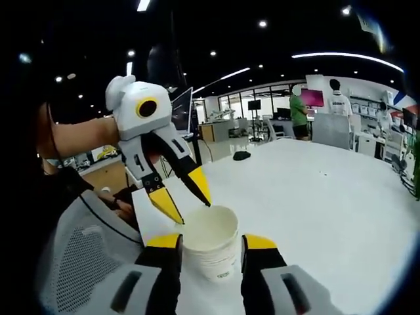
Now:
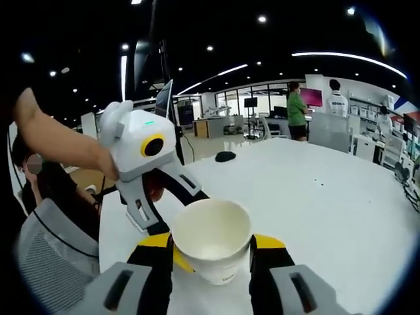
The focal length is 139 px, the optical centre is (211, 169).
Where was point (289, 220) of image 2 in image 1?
[302, 200]
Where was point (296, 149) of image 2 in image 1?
[302, 148]
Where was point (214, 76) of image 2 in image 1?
[217, 80]
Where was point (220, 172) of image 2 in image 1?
[237, 170]
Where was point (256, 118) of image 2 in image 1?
[260, 120]
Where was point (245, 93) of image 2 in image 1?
[248, 96]
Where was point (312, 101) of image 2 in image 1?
[314, 101]
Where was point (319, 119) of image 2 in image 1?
[322, 119]
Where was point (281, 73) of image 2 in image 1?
[282, 75]
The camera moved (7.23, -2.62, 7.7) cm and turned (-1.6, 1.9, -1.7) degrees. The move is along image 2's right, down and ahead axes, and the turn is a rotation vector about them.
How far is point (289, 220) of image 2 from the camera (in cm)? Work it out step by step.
Match in image 1: (302, 200)
Lens distortion: too large to triangulate
Depth by eye ≈ 24.7 cm
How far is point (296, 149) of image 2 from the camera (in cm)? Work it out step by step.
Match in image 1: (302, 148)
Lens distortion: too large to triangulate
Depth by eye ≈ 69.7 cm
